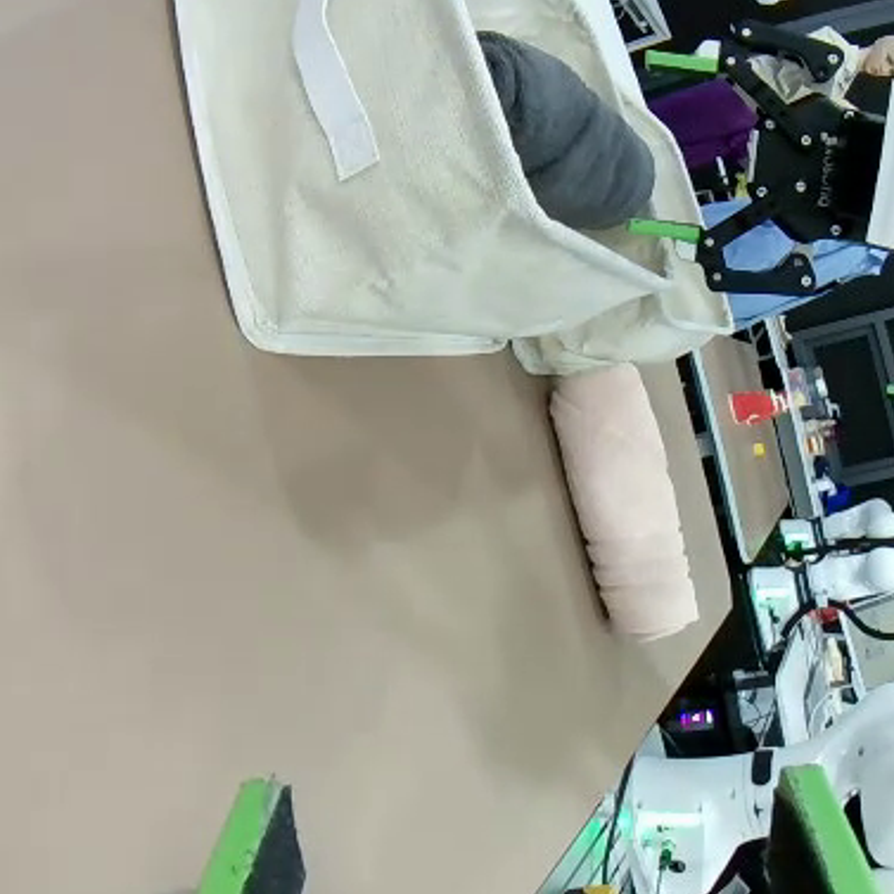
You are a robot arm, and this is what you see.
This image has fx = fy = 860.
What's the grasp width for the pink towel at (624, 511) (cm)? About 7.8 centimetres across.
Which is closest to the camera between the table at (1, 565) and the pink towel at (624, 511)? The table.
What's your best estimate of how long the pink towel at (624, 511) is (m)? Probably 0.209 metres.
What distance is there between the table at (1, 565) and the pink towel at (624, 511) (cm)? Around 48.1 centimetres.
